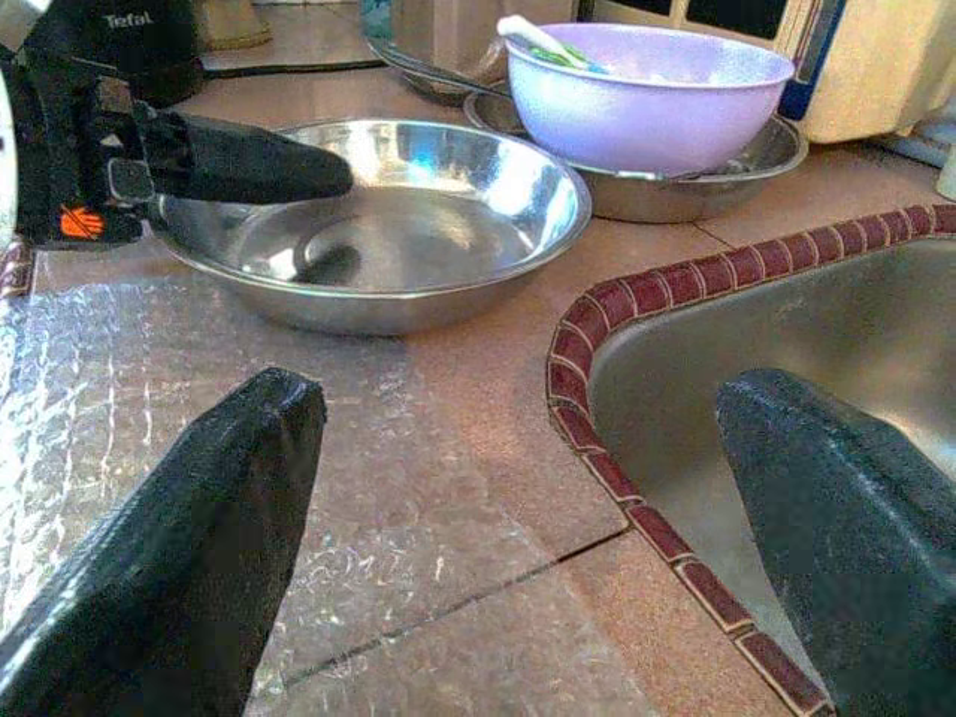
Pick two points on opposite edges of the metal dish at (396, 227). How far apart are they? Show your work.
True span ≈ 14.4 cm
Edge pixels: (165, 227), (583, 227)
Span in the image = 583 - 165 = 418 px
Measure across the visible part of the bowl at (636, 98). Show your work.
True span ≈ 12.0 cm
Edge pixels: (513, 91), (775, 107)
Span in the image = √((775 - 513)² + (107 - 91)²) = 262 px
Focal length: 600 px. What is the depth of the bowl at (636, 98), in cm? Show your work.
Distance from the camera = focal length · true span / span in the image = 600 · 12.0 / 262 = 27.5 cm
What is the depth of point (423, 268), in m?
0.24
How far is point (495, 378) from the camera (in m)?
0.19
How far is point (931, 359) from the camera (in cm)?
34.3
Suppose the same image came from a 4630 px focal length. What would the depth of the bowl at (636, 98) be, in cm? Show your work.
Distance from the camera = focal length · true span / span in the image = 4630 · 12.0 / 262 = 212.1 cm
